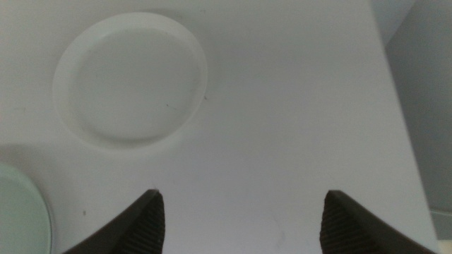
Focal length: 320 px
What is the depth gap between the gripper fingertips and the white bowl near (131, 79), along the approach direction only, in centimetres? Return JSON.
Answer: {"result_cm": 30.1}
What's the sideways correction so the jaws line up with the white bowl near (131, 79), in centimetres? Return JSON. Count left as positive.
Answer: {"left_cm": 12.9}
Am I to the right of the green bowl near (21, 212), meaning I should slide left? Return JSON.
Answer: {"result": true}
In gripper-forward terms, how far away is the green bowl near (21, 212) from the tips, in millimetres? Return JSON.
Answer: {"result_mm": 206}
